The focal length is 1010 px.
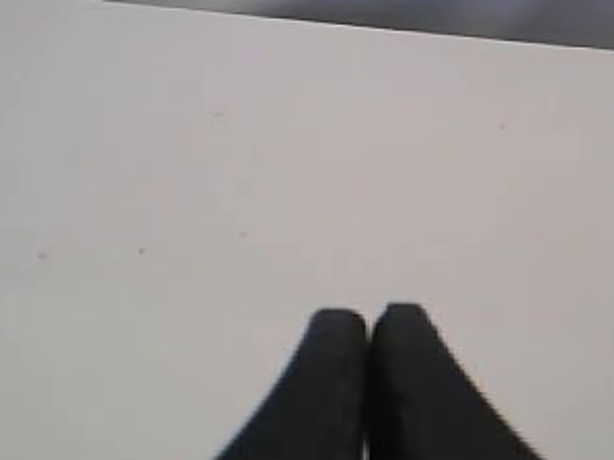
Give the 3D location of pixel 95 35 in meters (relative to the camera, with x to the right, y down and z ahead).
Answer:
(-0.137, -0.127, 0.660)

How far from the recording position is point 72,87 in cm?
59.9

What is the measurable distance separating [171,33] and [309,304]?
0.294m

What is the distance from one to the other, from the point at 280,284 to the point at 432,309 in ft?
0.224

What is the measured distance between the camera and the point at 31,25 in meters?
0.667

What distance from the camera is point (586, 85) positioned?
0.635 m

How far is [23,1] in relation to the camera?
0.701m

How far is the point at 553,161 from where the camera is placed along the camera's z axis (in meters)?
0.554

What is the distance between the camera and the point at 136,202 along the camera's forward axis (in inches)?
19.78

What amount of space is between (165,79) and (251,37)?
8.2cm

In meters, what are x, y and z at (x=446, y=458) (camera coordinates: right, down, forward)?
(0.011, 0.018, 0.082)

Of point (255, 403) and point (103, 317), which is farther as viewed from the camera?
point (103, 317)

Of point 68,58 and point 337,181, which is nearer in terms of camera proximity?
point 337,181

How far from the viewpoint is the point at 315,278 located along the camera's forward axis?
1.499 feet

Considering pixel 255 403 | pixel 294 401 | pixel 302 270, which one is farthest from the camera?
pixel 302 270

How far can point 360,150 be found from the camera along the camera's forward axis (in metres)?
0.553

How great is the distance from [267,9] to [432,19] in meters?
0.142

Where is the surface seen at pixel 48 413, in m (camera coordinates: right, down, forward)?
(-0.095, 0.067, 0.386)

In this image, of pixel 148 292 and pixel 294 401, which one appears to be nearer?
pixel 294 401

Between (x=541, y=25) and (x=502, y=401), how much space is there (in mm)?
536

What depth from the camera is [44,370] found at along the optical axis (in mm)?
404

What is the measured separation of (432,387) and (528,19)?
80.5 centimetres

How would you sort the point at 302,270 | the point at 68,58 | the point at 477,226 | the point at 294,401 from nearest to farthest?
the point at 294,401
the point at 302,270
the point at 477,226
the point at 68,58
